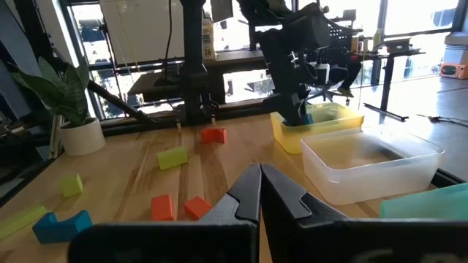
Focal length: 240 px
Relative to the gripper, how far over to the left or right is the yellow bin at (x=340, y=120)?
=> Right: 205 mm.
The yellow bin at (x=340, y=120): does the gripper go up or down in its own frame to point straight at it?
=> Down.
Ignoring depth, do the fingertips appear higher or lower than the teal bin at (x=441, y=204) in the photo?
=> Higher.
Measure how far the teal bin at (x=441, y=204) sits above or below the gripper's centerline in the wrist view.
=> Down: 118 mm.
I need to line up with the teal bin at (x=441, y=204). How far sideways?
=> Right: 224 mm.
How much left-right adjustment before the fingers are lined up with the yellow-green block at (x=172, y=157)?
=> Left: 151 mm.
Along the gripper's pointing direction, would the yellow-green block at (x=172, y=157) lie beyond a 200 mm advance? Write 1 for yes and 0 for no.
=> 1
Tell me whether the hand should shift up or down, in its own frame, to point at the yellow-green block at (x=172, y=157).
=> Down.
